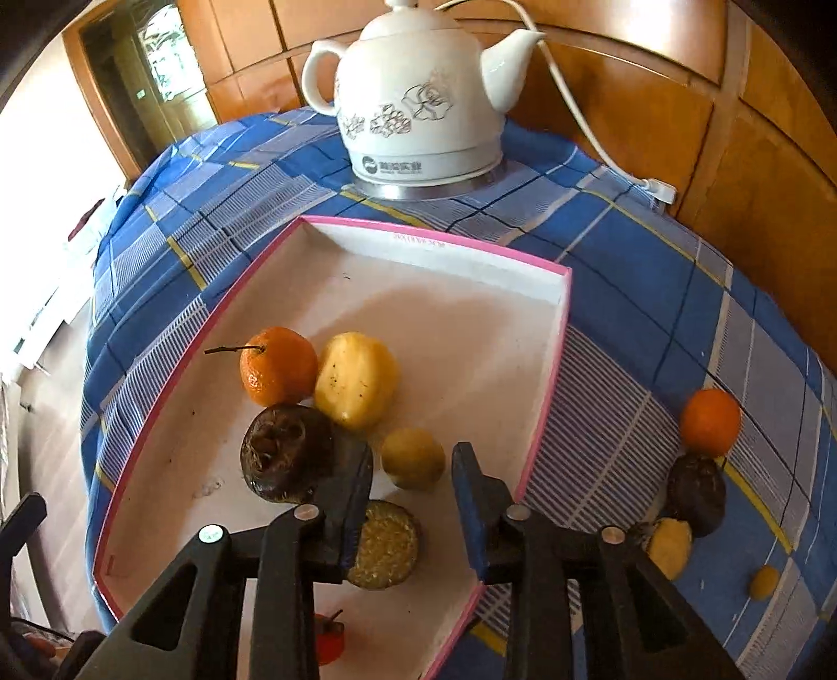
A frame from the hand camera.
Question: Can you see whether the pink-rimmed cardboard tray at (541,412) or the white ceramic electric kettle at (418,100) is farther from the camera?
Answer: white ceramic electric kettle

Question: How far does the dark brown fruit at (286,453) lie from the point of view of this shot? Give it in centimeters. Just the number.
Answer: 12.5

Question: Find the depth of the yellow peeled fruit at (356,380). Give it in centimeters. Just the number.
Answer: 13.8

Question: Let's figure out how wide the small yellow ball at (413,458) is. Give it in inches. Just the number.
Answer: 1.2

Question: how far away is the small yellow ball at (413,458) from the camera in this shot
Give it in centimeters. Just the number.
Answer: 12.5

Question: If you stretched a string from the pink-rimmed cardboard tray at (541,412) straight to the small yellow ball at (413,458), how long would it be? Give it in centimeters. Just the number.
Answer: 5.4

